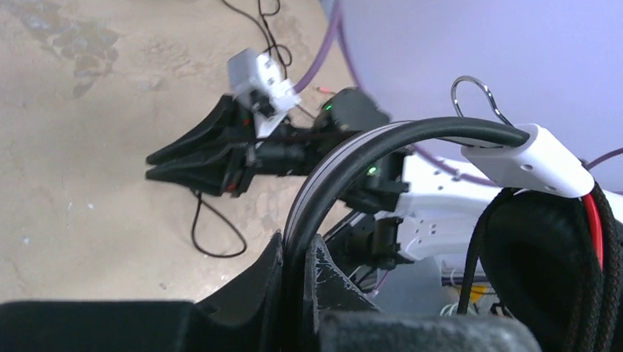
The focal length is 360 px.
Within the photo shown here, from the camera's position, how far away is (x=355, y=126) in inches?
12.95

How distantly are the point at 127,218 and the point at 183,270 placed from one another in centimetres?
10.4

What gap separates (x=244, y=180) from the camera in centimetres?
37.7

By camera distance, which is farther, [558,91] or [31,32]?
[558,91]

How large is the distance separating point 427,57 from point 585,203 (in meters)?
0.70

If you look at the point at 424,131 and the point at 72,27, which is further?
the point at 72,27

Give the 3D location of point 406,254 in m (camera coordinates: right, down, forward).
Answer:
(0.158, 0.129, 0.586)

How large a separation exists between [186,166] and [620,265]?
0.34m

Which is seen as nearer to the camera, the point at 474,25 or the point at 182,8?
the point at 182,8

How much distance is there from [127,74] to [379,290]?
2.020 ft

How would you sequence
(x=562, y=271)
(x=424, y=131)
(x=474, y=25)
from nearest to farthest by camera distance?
(x=424, y=131) → (x=562, y=271) → (x=474, y=25)

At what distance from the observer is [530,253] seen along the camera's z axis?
173mm

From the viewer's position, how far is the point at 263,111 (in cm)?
31.2

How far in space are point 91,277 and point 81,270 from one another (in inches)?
0.57

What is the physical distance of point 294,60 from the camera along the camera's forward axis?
74.3cm

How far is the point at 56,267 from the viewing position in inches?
16.17

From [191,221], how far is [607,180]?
0.74m

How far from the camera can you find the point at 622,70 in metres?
0.58

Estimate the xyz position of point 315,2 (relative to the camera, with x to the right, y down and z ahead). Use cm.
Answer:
(0.9, -40.0, 82.8)

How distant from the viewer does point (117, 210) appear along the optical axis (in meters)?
0.47

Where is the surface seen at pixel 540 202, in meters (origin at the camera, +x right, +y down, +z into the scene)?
(0.106, 0.012, 0.161)

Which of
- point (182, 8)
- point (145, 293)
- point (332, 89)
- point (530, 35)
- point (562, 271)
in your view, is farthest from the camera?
point (332, 89)

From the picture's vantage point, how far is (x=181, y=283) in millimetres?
500
